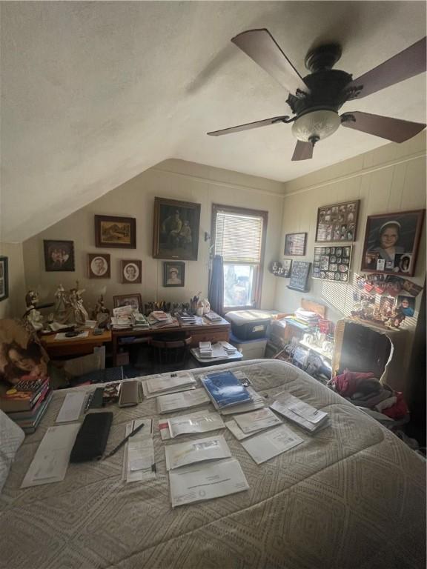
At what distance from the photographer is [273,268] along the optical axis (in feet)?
11.1

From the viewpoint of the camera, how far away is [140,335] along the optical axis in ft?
7.05

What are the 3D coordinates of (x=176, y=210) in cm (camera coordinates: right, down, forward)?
(-46, -93, 272)

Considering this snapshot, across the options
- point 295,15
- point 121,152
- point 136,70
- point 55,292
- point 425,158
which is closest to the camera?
point 136,70

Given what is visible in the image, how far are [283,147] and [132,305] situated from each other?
2415 millimetres

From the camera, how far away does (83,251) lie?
7.93 ft

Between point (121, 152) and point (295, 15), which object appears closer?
point (295, 15)

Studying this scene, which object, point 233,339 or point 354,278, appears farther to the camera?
point 233,339

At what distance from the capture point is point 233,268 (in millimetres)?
3262

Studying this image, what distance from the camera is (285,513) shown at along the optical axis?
695 millimetres

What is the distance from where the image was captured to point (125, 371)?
215cm

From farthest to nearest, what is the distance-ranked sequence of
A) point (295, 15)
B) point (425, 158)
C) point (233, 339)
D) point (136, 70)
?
point (233, 339)
point (425, 158)
point (295, 15)
point (136, 70)

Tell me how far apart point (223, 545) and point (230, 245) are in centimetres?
284

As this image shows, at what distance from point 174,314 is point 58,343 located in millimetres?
1186

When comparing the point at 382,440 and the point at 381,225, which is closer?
the point at 382,440

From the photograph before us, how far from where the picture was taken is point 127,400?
3.83 ft

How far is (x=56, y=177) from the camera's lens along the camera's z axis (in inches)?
44.9

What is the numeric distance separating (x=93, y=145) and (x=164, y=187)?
1727 mm

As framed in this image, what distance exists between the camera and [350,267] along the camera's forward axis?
2406 mm

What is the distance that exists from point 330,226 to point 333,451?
238 centimetres

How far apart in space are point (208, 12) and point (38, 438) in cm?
173

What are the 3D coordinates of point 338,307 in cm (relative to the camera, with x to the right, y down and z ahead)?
(148, 27, 255)

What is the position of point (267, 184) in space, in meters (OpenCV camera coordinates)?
(0.81, -1.49, 3.21)
